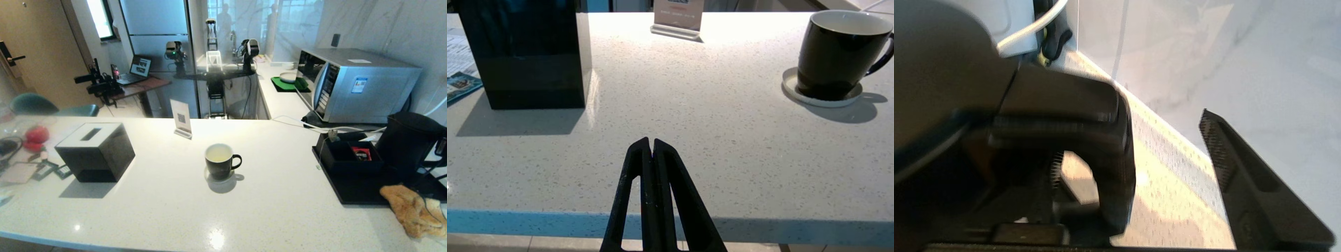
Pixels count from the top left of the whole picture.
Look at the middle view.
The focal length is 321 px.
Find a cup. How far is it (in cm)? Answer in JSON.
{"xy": [840, 53], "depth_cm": 40.1}
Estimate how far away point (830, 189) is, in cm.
33.5
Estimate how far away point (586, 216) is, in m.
0.328
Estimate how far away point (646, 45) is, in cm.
61.0
